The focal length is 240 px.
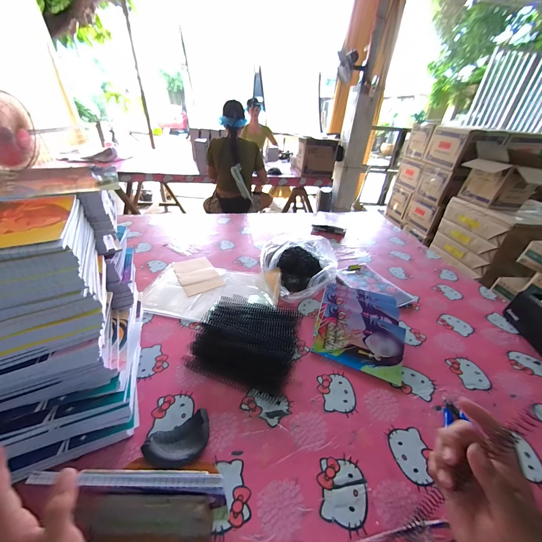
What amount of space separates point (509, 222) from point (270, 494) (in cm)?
205.3

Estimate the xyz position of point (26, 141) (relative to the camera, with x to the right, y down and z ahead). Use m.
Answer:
(-1.484, -0.787, 1.426)

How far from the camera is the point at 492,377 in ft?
1.720

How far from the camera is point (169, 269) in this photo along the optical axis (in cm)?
80.3

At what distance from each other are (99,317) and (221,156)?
161.2cm

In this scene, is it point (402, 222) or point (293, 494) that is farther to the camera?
point (402, 222)

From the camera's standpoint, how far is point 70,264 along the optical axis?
9.85 inches

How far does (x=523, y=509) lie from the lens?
187 mm

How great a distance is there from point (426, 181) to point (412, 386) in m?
2.328

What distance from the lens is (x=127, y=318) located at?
1.520 feet

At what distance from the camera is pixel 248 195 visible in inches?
69.49

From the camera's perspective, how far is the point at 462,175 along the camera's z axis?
1857 millimetres

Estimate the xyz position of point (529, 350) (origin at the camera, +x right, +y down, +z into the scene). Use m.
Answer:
(0.656, 0.200, 0.596)

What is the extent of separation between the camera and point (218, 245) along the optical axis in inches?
38.15

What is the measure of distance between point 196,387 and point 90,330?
251 mm

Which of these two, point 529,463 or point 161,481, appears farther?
point 529,463

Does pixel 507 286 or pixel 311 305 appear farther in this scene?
pixel 507 286

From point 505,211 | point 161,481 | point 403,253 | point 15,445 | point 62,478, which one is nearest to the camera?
point 62,478

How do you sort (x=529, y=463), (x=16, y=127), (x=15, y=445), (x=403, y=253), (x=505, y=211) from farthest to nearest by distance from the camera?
(x=505, y=211) → (x=16, y=127) → (x=403, y=253) → (x=529, y=463) → (x=15, y=445)

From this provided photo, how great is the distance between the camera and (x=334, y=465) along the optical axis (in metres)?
0.383

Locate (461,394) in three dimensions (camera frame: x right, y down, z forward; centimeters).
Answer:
(39.5, 25.6, 48.8)

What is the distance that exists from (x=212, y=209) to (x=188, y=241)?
98.2 cm
